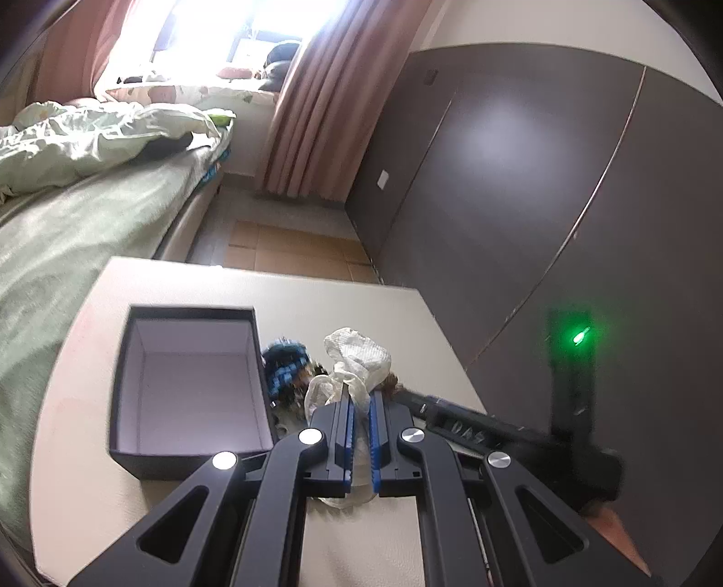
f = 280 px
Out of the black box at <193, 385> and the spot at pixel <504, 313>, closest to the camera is the black box at <193, 385>.
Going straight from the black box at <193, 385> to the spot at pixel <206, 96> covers 67.8 in.
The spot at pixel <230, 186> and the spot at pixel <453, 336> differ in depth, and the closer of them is the spot at pixel <453, 336>.
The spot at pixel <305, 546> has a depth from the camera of 4.9 in.
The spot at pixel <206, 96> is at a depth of 44.7 in.
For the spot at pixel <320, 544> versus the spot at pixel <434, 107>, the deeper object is the spot at pixel <434, 107>.
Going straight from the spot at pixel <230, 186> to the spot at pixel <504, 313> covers 65.2 in.
